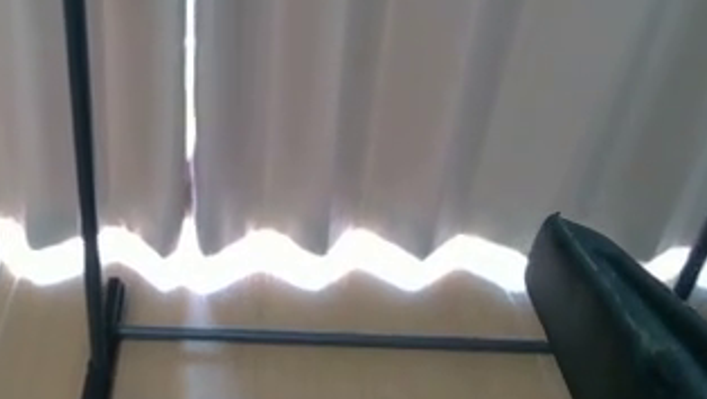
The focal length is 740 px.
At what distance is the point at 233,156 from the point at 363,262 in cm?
30.5

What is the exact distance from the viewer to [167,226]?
1204 millimetres

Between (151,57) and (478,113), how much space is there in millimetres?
500

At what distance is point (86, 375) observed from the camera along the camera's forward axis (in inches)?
37.62

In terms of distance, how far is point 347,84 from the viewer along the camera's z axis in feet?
3.728

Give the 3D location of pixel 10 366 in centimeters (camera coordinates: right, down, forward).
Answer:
(-49.7, 24.0, 98.9)

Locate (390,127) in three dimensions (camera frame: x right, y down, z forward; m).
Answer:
(0.051, -0.110, 1.197)

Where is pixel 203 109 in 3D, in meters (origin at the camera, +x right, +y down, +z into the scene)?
(-0.227, -0.137, 1.114)

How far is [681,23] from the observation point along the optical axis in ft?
3.875

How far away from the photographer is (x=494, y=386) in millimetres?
1107

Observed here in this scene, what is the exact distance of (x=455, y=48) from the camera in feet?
3.700

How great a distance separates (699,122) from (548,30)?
0.303 m

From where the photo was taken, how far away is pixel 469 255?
134.3cm

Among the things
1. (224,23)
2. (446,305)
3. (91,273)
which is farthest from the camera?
(446,305)

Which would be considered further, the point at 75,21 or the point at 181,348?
the point at 181,348

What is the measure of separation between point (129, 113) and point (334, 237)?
40.2 centimetres

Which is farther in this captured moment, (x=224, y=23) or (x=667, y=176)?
(x=667, y=176)

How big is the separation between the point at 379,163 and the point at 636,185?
42.4cm

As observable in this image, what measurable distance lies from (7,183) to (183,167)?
30.3cm

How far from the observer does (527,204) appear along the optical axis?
1.301 metres

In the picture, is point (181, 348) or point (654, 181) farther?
point (654, 181)

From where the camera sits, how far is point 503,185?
1.287 meters

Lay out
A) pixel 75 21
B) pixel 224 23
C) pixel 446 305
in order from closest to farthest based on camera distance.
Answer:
pixel 75 21 → pixel 224 23 → pixel 446 305
